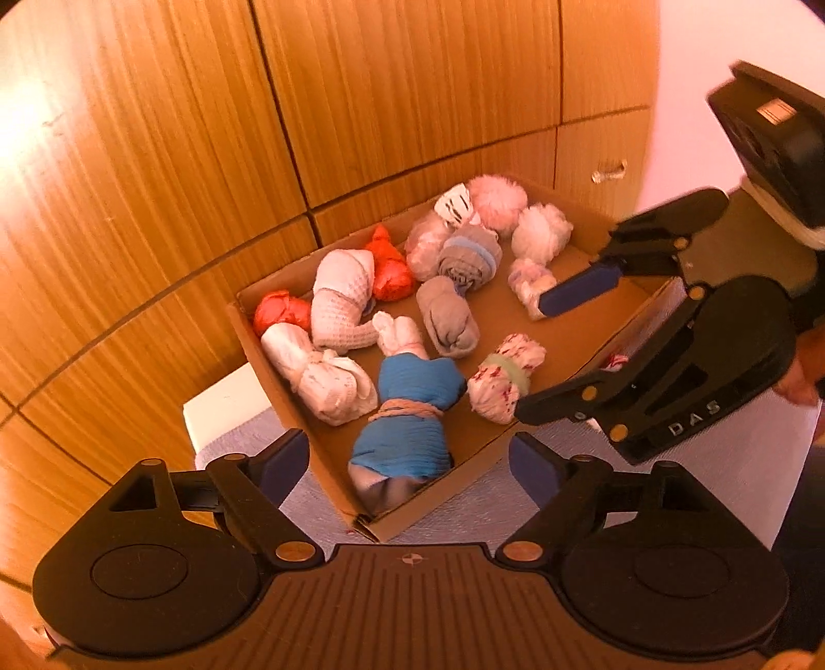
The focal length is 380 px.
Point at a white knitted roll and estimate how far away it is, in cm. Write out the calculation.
Pixel: (336, 389)
Endpoints: (295, 392), (336, 354)
Apparent size = sqrt((336 - 295)**2 + (392 - 354)**2) = 56 px
Real size ~ 3.6 cm
Distance from the camera = focal length * real size / apparent size = 380 * 3.6 / 56 = 24.4 cm
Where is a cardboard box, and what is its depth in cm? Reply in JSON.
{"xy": [580, 338], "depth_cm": 26.7}
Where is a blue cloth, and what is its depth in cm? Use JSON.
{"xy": [393, 445], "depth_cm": 18.1}
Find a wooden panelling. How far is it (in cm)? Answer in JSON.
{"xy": [388, 87], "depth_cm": 26.3}
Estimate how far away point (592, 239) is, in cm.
32.2
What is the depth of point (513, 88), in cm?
32.6
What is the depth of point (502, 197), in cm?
32.9
